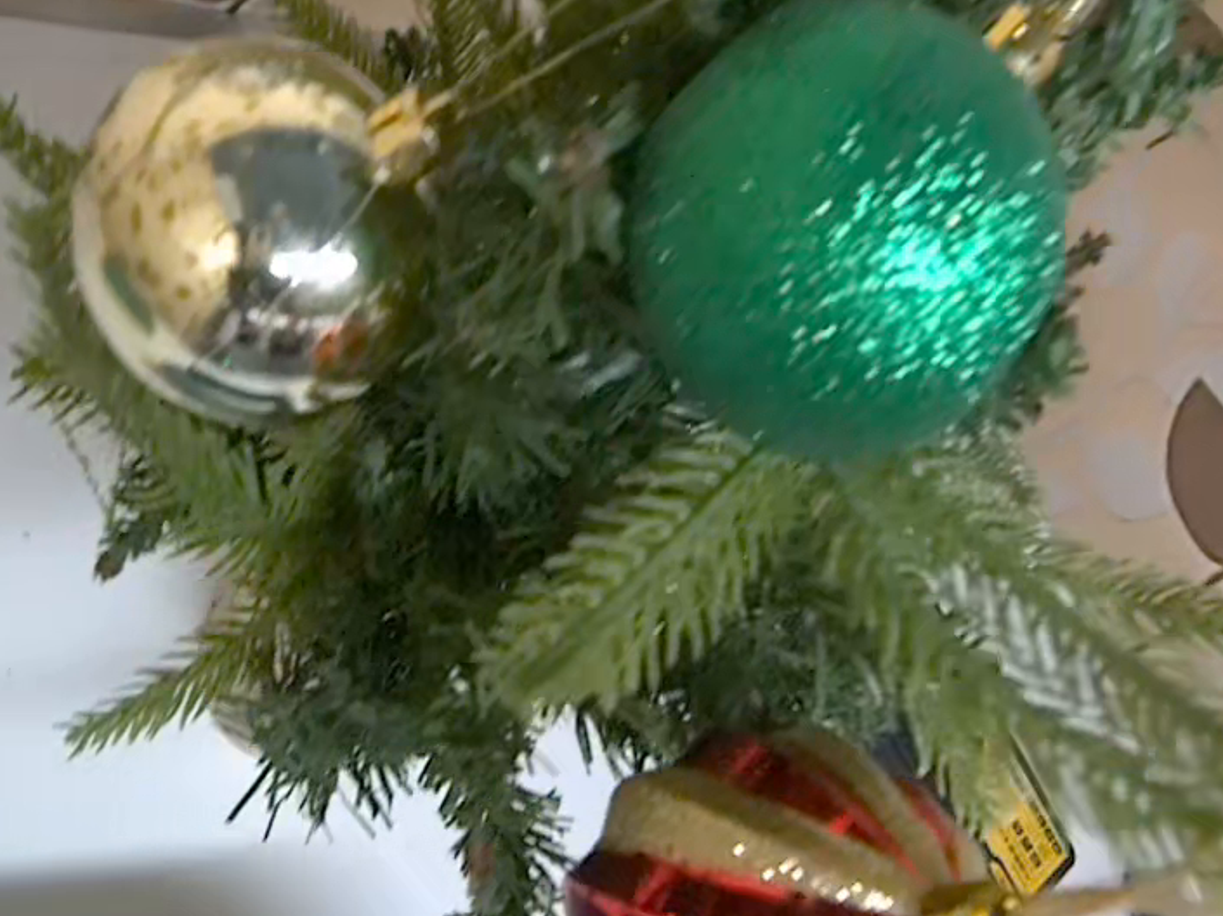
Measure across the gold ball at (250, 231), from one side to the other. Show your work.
Real size ≈ 4.4 cm
Opposite edges: (71, 239), (369, 227)
Apparent size = √((369 − 71)² + (239 − 227)²) = 298 px
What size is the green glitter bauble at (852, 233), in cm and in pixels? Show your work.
Real size ≈ 5.2 cm
Opposite edges: (697, 78), (996, 377)
Apparent size = √((996 − 697)² + (377 − 78)²) = 423 px
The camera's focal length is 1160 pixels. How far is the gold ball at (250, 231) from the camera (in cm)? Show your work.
Depth = focal length × real size ÷ apparent size = 1160 × 4.4 ÷ 298 = 17.1 cm
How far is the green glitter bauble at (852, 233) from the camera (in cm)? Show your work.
Depth = focal length × real size ÷ apparent size = 1160 × 5.2 ÷ 423 = 14.3 cm
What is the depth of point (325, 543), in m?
0.243
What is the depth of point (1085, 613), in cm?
16.4
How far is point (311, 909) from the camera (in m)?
0.435
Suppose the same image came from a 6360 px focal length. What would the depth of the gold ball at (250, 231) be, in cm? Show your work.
Depth = focal length × real size ÷ apparent size = 6360 × 4.4 ÷ 298 = 93.9 cm
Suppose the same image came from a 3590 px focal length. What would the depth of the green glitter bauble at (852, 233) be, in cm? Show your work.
Depth = focal length × real size ÷ apparent size = 3590 × 5.2 ÷ 423 = 44.1 cm
